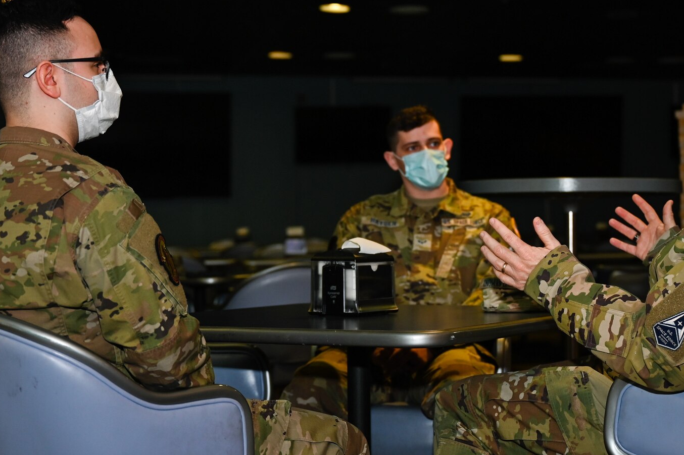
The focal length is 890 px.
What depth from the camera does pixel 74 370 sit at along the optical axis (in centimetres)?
131

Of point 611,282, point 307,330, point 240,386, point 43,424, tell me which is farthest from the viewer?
point 611,282

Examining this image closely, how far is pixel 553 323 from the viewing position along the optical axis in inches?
75.9

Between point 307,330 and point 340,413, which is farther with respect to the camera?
point 340,413

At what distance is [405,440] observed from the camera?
2.29 m

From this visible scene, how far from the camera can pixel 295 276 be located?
2853mm

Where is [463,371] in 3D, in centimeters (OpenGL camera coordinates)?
(35, -41, -252)

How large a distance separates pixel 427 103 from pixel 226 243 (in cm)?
479

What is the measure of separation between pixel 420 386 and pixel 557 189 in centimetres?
70

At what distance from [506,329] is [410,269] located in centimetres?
129

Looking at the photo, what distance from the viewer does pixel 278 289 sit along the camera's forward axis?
2846 millimetres

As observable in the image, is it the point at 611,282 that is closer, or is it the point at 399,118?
the point at 399,118

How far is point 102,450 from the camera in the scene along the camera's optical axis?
1.34 meters

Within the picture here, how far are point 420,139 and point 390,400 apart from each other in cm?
94

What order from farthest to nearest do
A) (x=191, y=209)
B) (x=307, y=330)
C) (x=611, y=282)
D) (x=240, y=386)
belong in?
1. (x=191, y=209)
2. (x=611, y=282)
3. (x=240, y=386)
4. (x=307, y=330)

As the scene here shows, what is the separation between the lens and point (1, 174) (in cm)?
153

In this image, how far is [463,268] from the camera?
301 cm

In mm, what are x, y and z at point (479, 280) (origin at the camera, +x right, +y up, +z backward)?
(458, -177, -2961)

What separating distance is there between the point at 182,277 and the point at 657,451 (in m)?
3.82

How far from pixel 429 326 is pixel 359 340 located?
0.16m

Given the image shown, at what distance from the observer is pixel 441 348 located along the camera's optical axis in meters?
2.85

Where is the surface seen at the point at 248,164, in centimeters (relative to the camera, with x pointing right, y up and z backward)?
(-117, 79, -1134)
